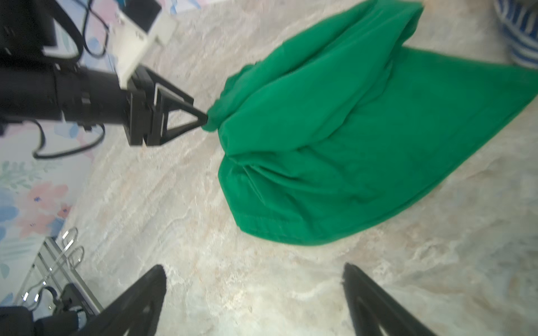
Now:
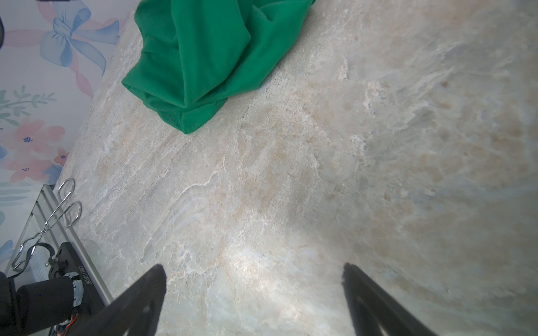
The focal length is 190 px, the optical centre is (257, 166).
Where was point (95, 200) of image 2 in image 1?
[96, 242]
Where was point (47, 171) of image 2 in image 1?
[50, 224]
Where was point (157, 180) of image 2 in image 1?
[148, 219]
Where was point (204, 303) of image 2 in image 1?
[184, 304]
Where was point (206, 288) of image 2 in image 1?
[185, 293]
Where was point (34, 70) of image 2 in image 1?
[48, 144]
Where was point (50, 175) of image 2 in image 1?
[52, 227]
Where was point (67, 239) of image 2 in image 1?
[70, 281]
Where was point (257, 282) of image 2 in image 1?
[219, 279]
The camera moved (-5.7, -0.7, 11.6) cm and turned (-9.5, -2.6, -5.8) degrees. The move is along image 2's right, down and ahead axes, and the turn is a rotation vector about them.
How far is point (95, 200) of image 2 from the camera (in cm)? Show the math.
Same point in image 1: (96, 242)
Lens distortion: small
With the camera's turn undone = (96, 242) rotated by (9.5, 2.6, 5.8) degrees = (112, 191)
Shift in x = 112 - 95 = 17 px
Pixels from centre = 112 - 257 = -145 px
Depth = (focal length * move right - pixels from centre * move ahead) / shift = (190 * (-5.7) - (-145) * 11.6) / 17 = (-1083 - (-1682)) / 17 = 599 / 17 = 35.2 cm
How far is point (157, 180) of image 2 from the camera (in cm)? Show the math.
Same point in image 1: (148, 219)
Lens distortion: small
With the camera's turn undone = (148, 219) rotated by (9.5, 2.6, 5.8) degrees = (159, 175)
Shift in y = 175 - 180 = -5 px, too small to triangulate
Estimated depth ~ 29.0 cm
